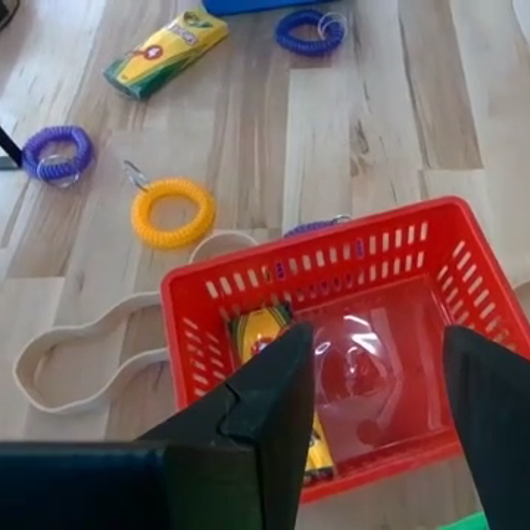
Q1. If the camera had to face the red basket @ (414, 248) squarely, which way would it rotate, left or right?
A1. Right.

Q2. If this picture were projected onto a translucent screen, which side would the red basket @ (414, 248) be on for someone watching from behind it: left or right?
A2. Left.

